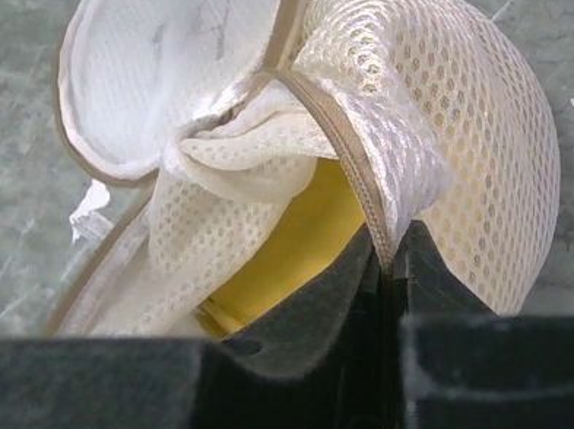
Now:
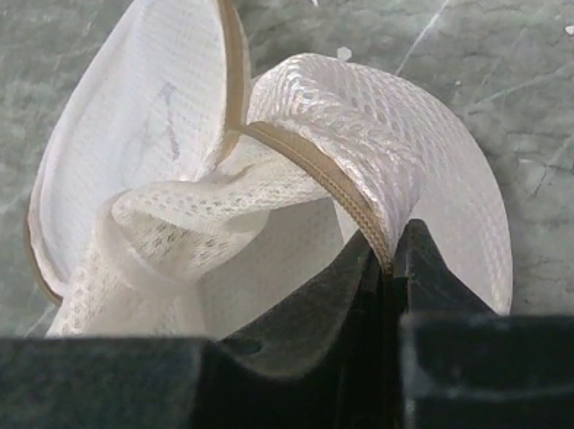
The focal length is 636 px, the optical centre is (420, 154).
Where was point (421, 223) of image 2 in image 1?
on the gripper
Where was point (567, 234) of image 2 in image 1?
[552, 295]
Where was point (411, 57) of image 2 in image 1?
hidden
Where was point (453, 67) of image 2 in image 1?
hidden
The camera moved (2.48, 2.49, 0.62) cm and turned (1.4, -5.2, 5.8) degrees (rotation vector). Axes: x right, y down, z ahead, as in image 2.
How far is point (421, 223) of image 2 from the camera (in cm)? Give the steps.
Same point in image 1: it moves with the camera, so can't triangulate
Depth by eye ≈ 13.6 cm
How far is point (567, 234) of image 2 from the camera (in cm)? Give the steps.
Same point in image 1: (552, 295)
Lens distortion: small
With the camera's turn undone = (552, 295) rotated by (-1.4, 5.2, -5.8) degrees = (629, 298)
Disparity in y = 298 - 234 = 64 px
Pixels from centre = 298 - 154 = 144 px
Depth = (focal length · move down - pixels from centre · move ahead) / disparity = (636 · 2.49 - 144 · 0.62) / 64 = (1583.64 - 89.28) / 64 = 1494.36 / 64 = 23.3 cm
